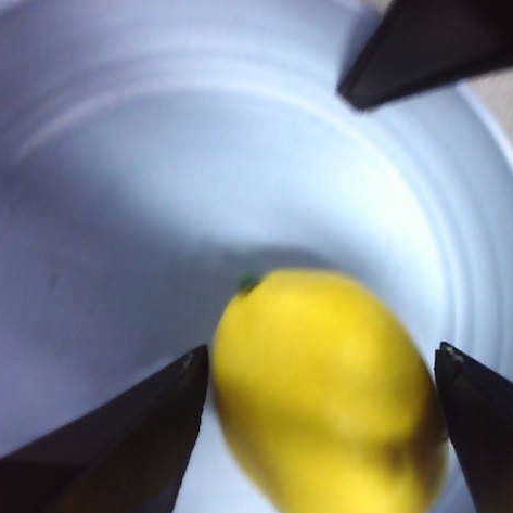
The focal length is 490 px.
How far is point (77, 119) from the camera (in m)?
0.161
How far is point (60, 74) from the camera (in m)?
0.150
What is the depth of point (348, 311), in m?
0.121
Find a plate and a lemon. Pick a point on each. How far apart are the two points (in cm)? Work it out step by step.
Plate: pixel (131, 163), depth: about 16.9 cm
Lemon: pixel (326, 401), depth: about 11.0 cm
Gap across the image: about 9.3 cm
Depth gap = 16.9 - 11.0 = 5.9 cm
Distance = sqrt(gap across the image^2 + depth gap^2) = sqrt(9.3^2 + 5.9^2) = 11.0 cm
